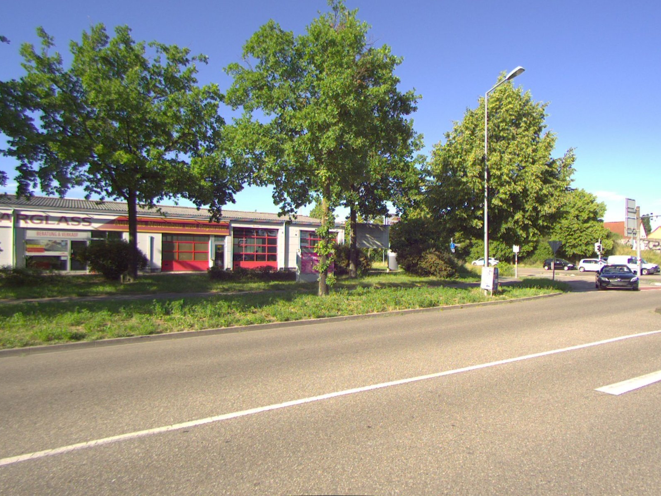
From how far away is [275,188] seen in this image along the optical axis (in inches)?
564

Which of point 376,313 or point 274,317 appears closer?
point 274,317

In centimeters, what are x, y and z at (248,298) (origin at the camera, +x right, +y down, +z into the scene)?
(-241, 143, 1203)

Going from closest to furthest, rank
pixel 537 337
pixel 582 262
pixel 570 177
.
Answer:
pixel 537 337 < pixel 570 177 < pixel 582 262

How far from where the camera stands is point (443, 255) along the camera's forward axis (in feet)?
88.3

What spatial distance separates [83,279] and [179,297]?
25.2 feet

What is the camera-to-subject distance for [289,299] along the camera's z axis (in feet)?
39.4

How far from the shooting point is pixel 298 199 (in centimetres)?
2568

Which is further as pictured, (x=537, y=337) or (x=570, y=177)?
(x=570, y=177)

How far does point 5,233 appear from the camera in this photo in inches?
970

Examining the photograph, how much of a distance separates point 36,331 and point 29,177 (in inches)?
483

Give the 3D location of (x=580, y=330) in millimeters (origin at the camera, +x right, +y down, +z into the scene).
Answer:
(5427, 1711, 8774)

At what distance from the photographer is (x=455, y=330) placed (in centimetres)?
889

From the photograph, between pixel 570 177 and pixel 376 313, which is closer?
pixel 376 313

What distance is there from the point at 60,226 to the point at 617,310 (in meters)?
29.6

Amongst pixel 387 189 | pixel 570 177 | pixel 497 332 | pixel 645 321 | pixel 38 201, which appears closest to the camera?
pixel 497 332

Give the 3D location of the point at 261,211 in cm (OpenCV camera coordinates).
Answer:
(-679, -350, 4045)

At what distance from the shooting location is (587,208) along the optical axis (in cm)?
6468

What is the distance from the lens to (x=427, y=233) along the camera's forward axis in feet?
108

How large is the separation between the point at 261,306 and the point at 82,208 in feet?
70.9

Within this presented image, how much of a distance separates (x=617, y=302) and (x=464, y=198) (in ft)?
21.6

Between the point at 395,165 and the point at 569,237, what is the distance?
54834 mm

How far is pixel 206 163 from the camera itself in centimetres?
1652
